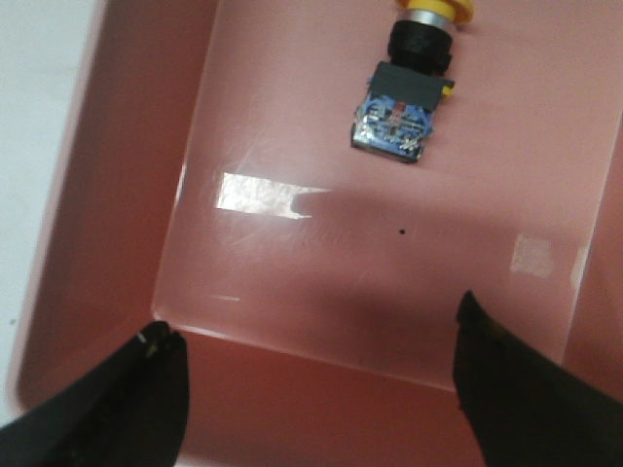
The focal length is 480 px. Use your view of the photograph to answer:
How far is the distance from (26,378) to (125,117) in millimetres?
101

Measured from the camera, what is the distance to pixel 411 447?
0.646 ft

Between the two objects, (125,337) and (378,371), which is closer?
(125,337)

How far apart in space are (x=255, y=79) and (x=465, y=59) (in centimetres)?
11.1

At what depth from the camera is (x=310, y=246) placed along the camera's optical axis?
254mm

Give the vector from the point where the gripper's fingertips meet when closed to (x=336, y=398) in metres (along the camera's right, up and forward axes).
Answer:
(0.010, -0.049, 0.104)

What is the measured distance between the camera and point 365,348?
253 mm

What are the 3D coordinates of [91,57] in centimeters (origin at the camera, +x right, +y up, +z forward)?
(-7.3, 5.5, 16.2)

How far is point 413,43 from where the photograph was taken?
226 mm

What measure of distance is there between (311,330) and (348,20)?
0.165 meters

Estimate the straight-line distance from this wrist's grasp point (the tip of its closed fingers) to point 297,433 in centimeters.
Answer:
9.0

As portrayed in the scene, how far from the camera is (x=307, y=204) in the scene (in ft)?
0.836

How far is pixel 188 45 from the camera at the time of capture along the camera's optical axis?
23.2 centimetres

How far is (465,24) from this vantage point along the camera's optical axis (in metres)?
0.253

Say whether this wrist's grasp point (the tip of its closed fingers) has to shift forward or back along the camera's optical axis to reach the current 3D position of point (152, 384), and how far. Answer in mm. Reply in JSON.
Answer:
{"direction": "back", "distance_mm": 21}

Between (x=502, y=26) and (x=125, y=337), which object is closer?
(x=125, y=337)

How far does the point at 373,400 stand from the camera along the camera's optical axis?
0.226m

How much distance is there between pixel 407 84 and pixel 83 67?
0.138 metres

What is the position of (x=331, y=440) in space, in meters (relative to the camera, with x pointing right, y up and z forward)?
(0.009, -0.086, 0.191)

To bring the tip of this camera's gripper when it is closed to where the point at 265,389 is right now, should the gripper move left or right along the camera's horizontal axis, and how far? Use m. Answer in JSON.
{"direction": "left", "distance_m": 0.022}

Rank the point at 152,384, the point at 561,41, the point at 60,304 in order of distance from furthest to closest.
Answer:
the point at 561,41 → the point at 60,304 → the point at 152,384

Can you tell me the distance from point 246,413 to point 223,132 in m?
0.141

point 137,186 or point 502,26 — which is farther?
point 502,26

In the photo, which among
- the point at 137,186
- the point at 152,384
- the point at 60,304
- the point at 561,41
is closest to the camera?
the point at 152,384

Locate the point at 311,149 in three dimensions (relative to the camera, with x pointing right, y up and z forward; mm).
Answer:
(1, 39, 255)

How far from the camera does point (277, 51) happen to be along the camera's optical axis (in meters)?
0.256

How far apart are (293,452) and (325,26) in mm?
205
